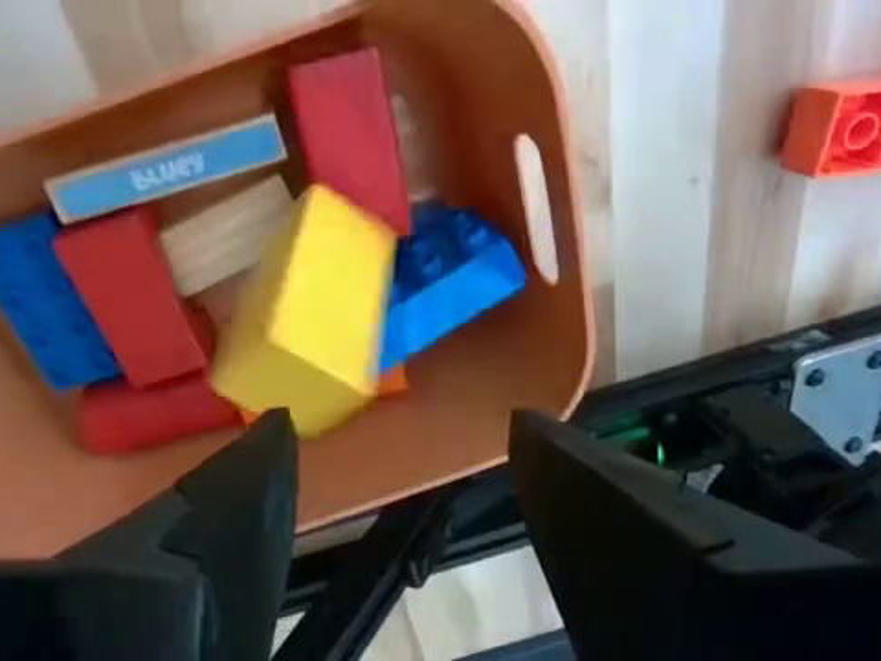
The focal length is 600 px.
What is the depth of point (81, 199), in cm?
18.5
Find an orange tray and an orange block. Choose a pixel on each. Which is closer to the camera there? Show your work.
Orange tray: pixel (485, 83), depth ~ 17.4 cm
Orange block: pixel (863, 120), depth ~ 22.6 cm
Depths: 17.4 < 22.6
Closer: orange tray
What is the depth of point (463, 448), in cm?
20.5
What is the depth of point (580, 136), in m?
0.231
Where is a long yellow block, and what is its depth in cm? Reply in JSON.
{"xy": [309, 314], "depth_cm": 16.2}
